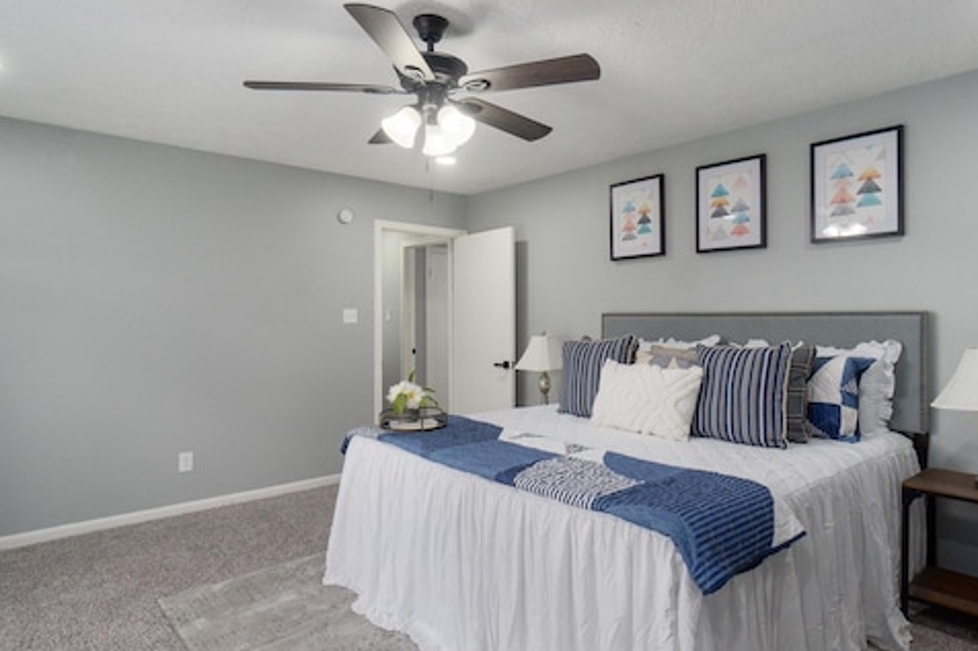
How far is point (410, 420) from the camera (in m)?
2.814
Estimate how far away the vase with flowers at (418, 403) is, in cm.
280.5
